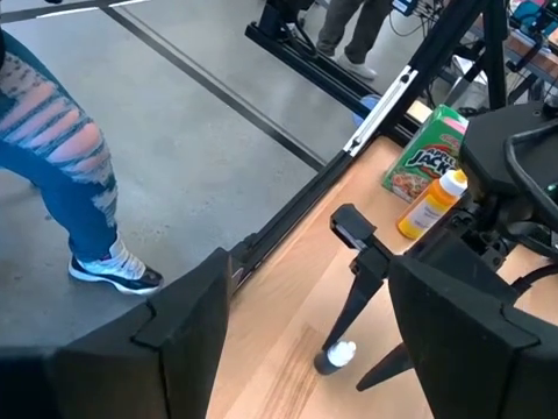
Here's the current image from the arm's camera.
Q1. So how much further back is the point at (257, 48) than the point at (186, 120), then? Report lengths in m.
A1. 0.67

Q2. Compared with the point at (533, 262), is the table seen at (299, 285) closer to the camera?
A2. Yes.

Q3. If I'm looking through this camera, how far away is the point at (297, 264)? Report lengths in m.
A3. 0.38

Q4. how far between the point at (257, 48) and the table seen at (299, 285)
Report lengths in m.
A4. 2.35

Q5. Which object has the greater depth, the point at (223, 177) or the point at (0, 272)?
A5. point at (223, 177)

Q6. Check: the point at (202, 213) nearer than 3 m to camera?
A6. Yes.

